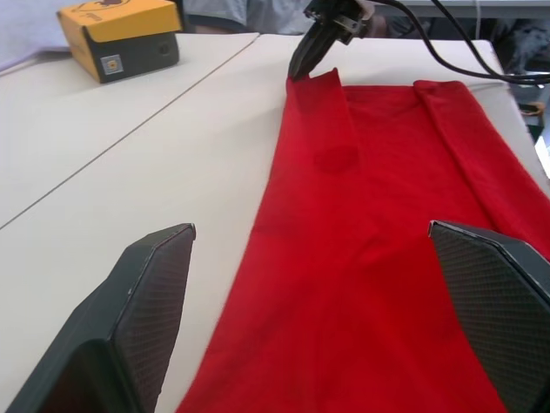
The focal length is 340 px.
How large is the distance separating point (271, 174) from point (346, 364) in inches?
6.57

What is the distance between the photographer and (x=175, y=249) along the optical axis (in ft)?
0.275

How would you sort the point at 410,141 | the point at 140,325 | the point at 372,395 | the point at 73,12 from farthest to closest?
the point at 73,12 > the point at 410,141 > the point at 372,395 > the point at 140,325

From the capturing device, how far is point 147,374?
2.54 inches

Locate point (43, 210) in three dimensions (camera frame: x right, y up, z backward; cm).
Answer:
(-18.7, -0.3, -27.4)

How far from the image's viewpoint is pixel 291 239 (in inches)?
8.90

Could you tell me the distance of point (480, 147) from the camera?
0.300 meters

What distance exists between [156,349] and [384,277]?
0.155m

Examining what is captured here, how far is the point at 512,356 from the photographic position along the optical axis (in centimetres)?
6.6

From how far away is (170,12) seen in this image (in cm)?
46.9

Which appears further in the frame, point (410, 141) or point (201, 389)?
point (410, 141)

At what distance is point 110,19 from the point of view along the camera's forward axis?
0.436 meters

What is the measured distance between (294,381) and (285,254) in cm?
7.9

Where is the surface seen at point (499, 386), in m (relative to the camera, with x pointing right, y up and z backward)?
(0.046, -0.037, -0.070)

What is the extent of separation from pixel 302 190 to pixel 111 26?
367 mm

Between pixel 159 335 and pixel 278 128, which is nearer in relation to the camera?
pixel 159 335

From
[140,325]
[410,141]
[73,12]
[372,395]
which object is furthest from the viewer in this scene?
[73,12]

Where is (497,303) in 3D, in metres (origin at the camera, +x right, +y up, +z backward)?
(0.046, -0.020, -0.070)

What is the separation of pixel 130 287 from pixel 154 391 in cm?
2.2

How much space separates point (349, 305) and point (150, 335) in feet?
0.445

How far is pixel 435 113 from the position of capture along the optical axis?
346mm

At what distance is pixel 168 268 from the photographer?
0.078 metres

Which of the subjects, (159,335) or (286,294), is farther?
(286,294)
